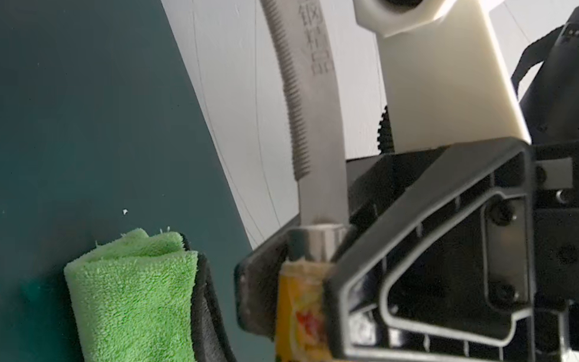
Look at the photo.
Please tell me the depth of the spot at pixel (416, 98) as seen from the camera. Report lengths in inches. Digits only.
5.1
How far away does the spot at pixel (531, 189) sit from the point where this was shot in inches? Digits only.
4.4
Of the spot at pixel (115, 170) and the spot at pixel (560, 231), which sits deeper in the scene?
spot at pixel (115, 170)
Measure the straight-line distance from the spot at pixel (531, 189) to the spot at pixel (491, 193). Report lengths in inches. Digits only.
0.7
Distance of the spot at pixel (543, 345) from camera < 3 inches?
No.
How far back from the lens is the spot at pixel (455, 43) in inches? Digits only.
4.7
